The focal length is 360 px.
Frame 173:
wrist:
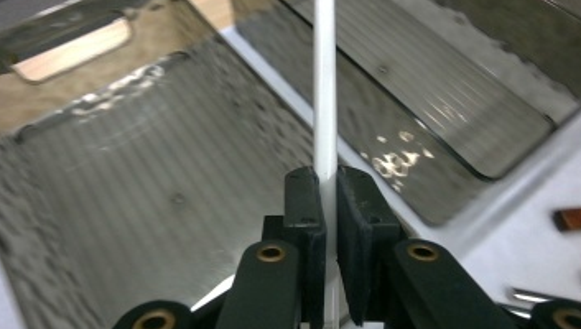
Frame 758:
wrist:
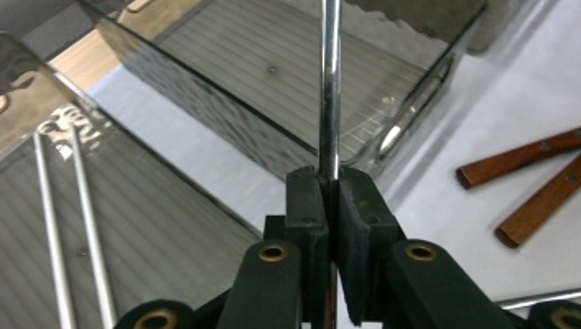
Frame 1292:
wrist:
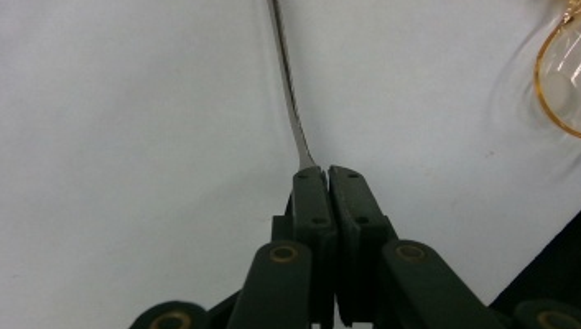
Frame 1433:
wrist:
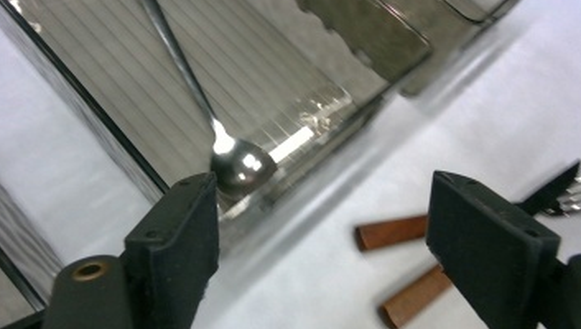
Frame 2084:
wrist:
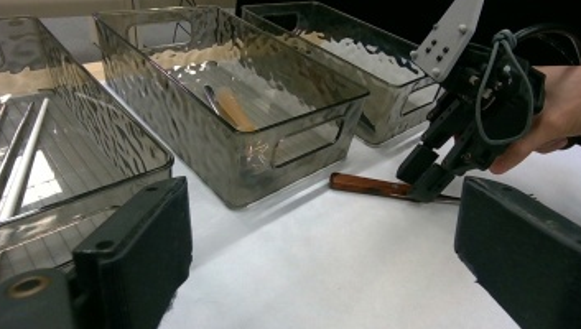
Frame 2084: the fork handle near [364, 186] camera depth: 33.0 centimetres
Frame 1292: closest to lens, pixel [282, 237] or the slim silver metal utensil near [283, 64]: pixel [282, 237]
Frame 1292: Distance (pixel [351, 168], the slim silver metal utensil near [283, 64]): 4.4 centimetres
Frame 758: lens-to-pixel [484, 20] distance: 26.9 centimetres
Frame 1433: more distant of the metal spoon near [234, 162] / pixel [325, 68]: pixel [325, 68]
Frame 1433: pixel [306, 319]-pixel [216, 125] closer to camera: pixel [306, 319]
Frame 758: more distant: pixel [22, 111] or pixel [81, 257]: pixel [22, 111]
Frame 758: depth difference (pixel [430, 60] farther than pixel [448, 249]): 5.9 centimetres
